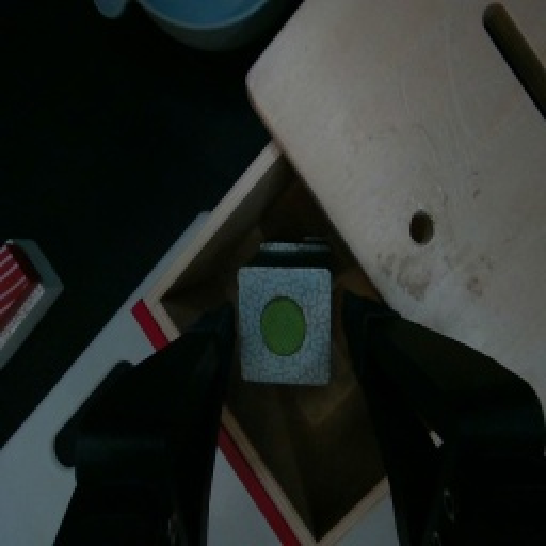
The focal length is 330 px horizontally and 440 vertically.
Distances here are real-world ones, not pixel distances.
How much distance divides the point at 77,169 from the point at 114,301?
0.07 metres

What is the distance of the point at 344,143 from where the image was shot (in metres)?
0.12

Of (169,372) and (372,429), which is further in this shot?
(372,429)

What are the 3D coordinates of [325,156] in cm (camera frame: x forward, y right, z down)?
(11.8, 1.8, -3.1)

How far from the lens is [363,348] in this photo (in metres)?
0.12

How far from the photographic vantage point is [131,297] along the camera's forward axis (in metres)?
0.24

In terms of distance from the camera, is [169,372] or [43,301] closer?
[169,372]

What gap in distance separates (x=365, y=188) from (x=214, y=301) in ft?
0.37

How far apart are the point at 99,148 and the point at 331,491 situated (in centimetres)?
22.2

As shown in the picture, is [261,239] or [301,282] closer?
[301,282]

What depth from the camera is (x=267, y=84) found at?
11.8 centimetres

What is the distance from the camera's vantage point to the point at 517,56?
11.6cm

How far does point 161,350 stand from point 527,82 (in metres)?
0.14

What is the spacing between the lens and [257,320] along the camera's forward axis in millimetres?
136

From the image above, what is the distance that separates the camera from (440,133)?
4.50 inches

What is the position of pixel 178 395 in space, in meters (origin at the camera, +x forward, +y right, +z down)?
(0.078, -0.023, 0.021)

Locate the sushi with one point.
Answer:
(284, 325)

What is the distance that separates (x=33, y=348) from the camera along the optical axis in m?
0.24
